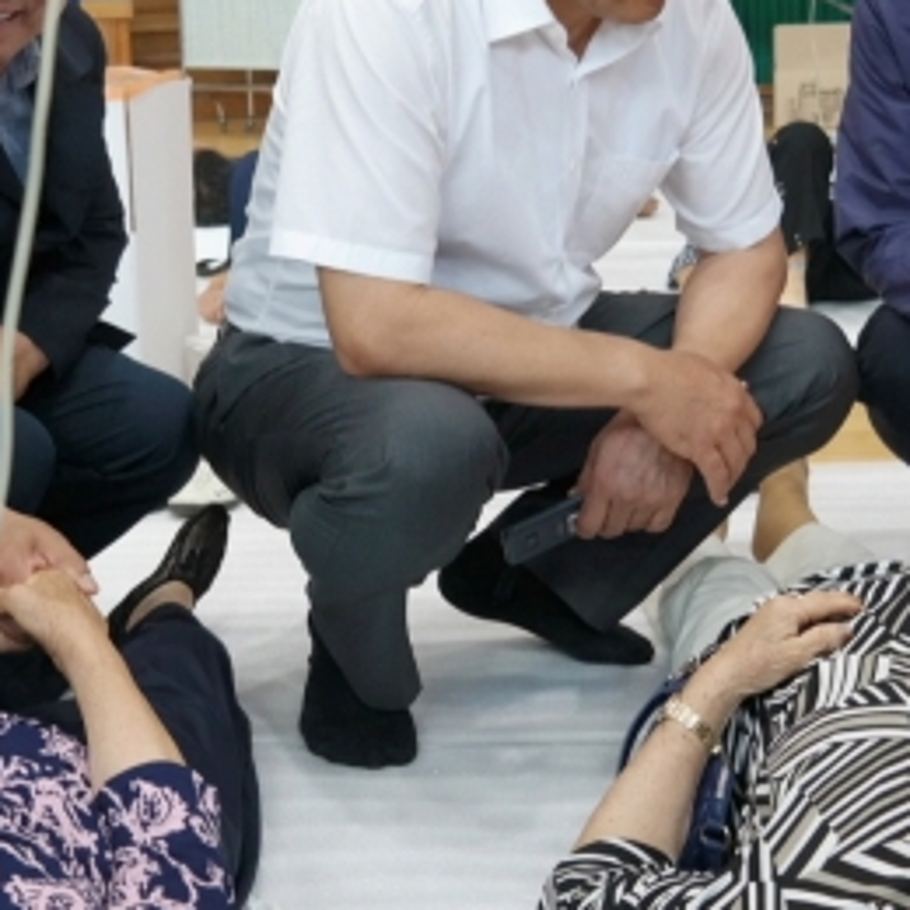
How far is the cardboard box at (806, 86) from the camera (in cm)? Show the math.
Endpoints: (831, 22), (831, 137)
Actual size ≈ 34.1 cm
Apparent size = 137 - 22 = 115 px
Focal length ≈ 2040 px
Distance = focal length × actual size / apparent size = 2040 × 34.1 / 115 = 604.9 cm
